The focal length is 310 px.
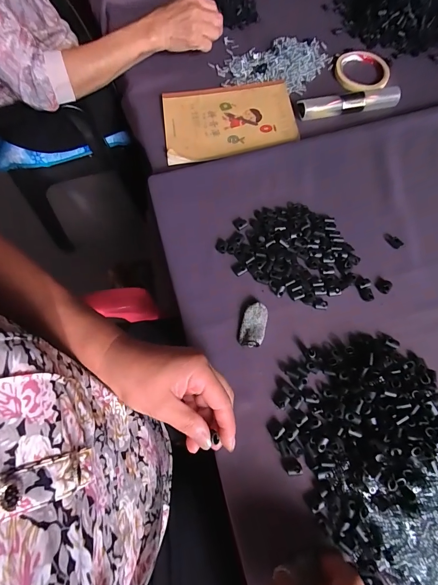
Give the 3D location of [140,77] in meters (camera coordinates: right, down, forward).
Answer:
(-0.147, -0.400, 0.569)

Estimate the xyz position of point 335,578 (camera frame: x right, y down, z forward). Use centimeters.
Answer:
(9.1, 22.3, 23.9)

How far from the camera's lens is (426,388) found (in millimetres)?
317

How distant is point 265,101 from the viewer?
1.701 ft

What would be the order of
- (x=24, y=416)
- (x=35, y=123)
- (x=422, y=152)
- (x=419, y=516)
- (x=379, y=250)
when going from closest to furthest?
(x=24, y=416)
(x=419, y=516)
(x=379, y=250)
(x=422, y=152)
(x=35, y=123)

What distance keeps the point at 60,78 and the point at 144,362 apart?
0.51m

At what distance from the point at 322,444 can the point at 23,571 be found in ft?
0.81

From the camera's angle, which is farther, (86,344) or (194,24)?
(194,24)

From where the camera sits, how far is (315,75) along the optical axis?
548 millimetres

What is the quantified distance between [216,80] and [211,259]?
14.60 inches

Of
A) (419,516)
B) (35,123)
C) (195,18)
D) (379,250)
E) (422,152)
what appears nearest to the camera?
(419,516)

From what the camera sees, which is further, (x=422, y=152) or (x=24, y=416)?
(x=422, y=152)

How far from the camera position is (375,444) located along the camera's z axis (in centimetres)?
29.2

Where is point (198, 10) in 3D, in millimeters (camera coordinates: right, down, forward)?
(-34, -465, 504)

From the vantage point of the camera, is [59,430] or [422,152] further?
[422,152]

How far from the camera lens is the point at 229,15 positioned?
605 millimetres

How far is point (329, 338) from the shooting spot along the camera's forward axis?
1.151ft

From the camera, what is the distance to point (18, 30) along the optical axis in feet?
1.52

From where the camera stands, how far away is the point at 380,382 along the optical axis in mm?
308

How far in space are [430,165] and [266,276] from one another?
0.31 metres

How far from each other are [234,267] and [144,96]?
0.39m

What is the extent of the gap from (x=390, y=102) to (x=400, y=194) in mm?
192

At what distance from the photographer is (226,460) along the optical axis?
303 mm
